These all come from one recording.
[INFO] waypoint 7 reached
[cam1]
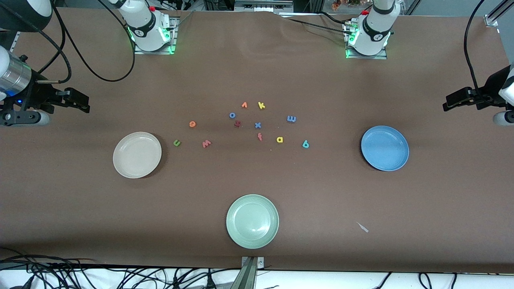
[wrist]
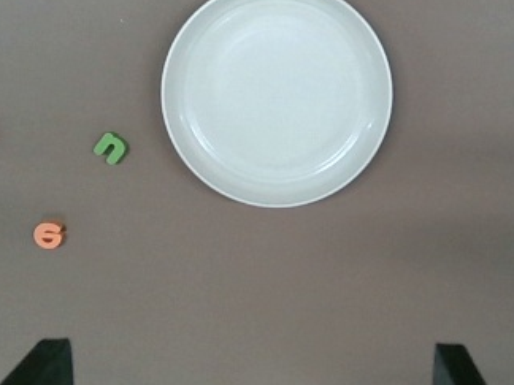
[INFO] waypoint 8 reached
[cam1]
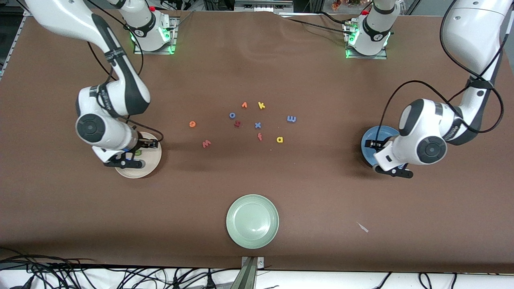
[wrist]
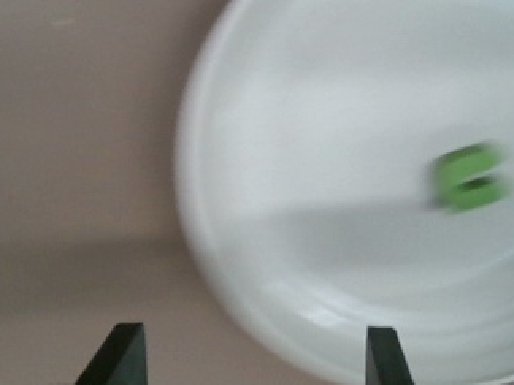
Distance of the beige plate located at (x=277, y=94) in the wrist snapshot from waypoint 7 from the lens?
Measured from the camera, the beige plate located at (x=277, y=94) in the wrist snapshot from waypoint 7 is 54.2 centimeters away.
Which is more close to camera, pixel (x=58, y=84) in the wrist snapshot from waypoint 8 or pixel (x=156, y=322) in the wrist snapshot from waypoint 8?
Comparing pixel (x=58, y=84) in the wrist snapshot from waypoint 8 with pixel (x=156, y=322) in the wrist snapshot from waypoint 8, the nearer to the camera is pixel (x=58, y=84) in the wrist snapshot from waypoint 8.
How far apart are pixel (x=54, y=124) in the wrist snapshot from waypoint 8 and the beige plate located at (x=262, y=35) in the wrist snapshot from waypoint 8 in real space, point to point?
Straight-line distance, pixel (x=54, y=124) in the wrist snapshot from waypoint 8 to the beige plate located at (x=262, y=35) in the wrist snapshot from waypoint 8: 8.8 centimeters.
